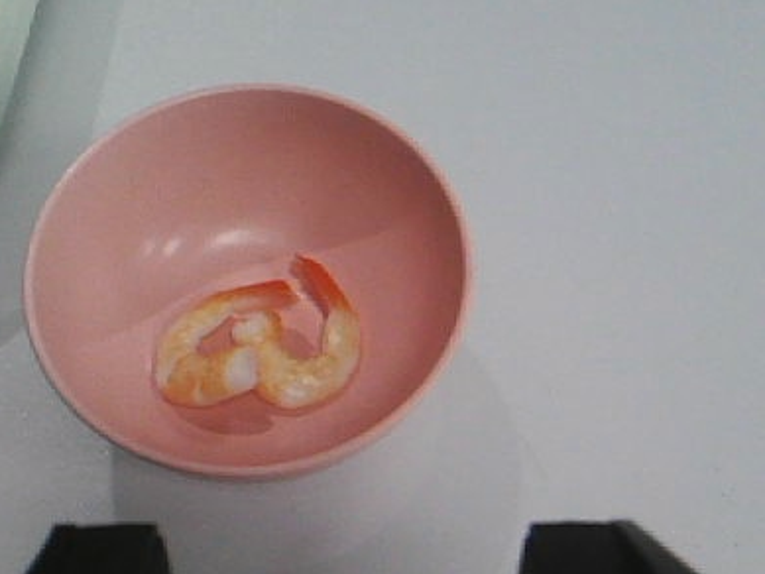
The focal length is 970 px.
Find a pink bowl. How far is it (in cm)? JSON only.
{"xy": [199, 199], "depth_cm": 33.9}
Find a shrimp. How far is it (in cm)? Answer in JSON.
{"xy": [195, 378], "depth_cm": 31.9}
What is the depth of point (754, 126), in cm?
38.5
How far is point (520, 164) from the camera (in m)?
0.379
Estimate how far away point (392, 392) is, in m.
0.307
